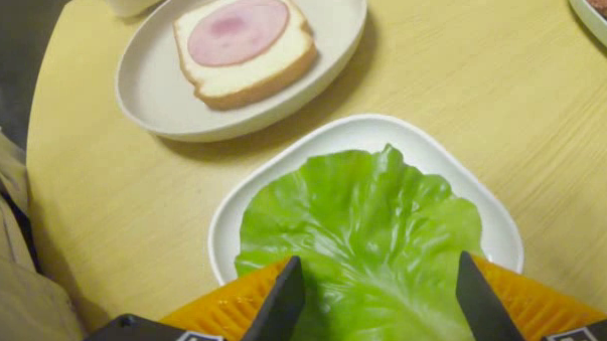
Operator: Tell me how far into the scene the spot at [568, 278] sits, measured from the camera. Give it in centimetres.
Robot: 12.8 cm.
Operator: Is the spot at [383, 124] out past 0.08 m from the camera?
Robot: Yep.
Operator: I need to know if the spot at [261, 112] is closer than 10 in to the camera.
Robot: Yep.
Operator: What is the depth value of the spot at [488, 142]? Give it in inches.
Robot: 6.8 in.
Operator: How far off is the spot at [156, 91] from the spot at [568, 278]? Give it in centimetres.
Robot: 31.2 cm.
